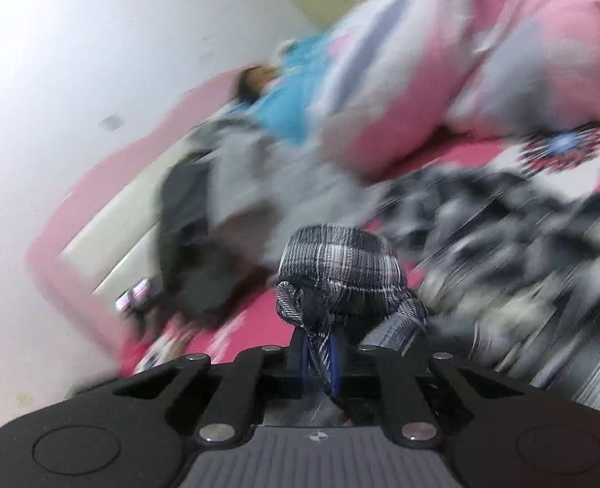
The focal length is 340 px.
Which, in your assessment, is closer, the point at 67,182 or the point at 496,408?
the point at 496,408

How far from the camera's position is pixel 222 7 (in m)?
1.686

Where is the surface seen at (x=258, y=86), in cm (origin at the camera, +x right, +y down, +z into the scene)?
(-17.4, -63.4, 130.8)

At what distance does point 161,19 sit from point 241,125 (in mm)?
1388

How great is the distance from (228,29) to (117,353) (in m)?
1.719

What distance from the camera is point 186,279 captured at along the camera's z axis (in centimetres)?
61.7

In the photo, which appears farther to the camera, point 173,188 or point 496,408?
point 173,188

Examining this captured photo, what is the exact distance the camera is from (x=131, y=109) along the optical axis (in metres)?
1.343

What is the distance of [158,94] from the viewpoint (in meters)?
1.423

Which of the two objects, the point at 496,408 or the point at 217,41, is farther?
the point at 217,41

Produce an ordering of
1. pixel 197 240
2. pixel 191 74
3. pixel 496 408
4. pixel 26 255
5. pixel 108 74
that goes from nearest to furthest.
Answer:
pixel 496 408
pixel 197 240
pixel 26 255
pixel 108 74
pixel 191 74

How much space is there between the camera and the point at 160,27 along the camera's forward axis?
146.3 centimetres

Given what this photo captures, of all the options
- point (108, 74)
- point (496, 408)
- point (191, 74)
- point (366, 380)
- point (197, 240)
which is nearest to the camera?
point (496, 408)

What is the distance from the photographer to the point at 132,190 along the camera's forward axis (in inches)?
49.50

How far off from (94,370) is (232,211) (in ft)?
3.129

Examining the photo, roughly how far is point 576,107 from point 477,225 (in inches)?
8.41

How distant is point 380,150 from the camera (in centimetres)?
56.5

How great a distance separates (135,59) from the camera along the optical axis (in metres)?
1.373

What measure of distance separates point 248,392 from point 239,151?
0.589 metres

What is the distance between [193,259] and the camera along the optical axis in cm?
60.8

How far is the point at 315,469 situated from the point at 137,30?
6.375 feet

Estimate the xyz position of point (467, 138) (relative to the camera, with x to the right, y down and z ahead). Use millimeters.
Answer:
(269, -173, 501)

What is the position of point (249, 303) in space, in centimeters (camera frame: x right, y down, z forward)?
(-9.1, 10.6, 61.3)
